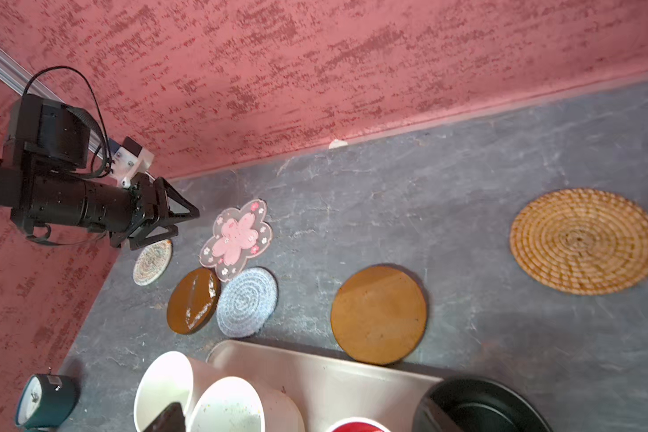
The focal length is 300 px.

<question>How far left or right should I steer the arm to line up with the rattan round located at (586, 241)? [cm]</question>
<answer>27.5 right</answer>
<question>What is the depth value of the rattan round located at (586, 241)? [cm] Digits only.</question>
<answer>28.2</answer>
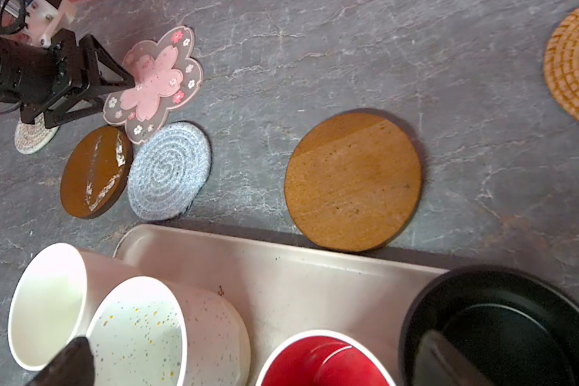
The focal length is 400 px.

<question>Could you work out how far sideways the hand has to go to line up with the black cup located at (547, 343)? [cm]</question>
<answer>16.7 right</answer>
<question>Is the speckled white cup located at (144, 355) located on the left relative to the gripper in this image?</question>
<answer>Yes.</answer>
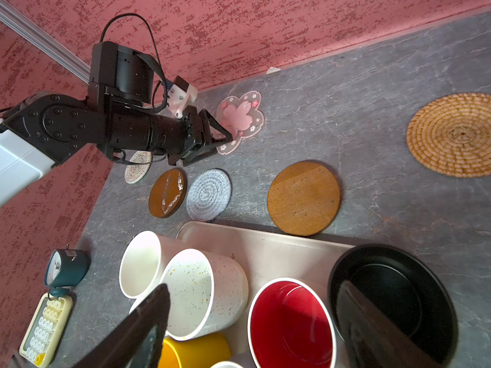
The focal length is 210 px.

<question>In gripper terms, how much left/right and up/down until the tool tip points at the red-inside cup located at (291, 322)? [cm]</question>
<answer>5.0 right / 17.1 down</answer>
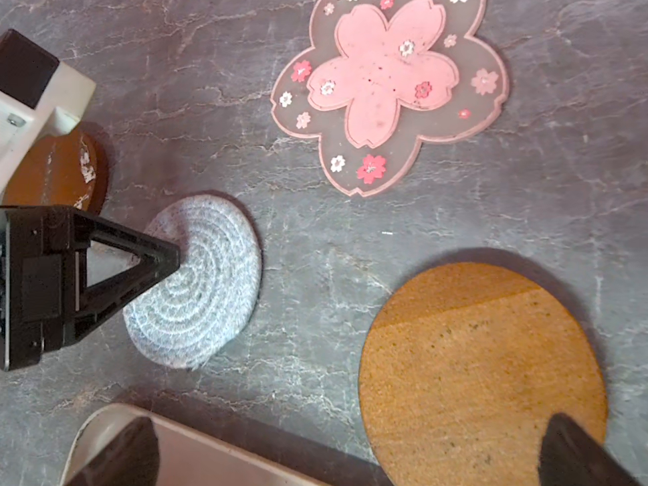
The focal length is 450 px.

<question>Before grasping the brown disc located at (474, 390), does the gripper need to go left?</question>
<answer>No.</answer>
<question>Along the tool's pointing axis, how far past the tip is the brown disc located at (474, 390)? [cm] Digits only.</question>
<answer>8.5</answer>
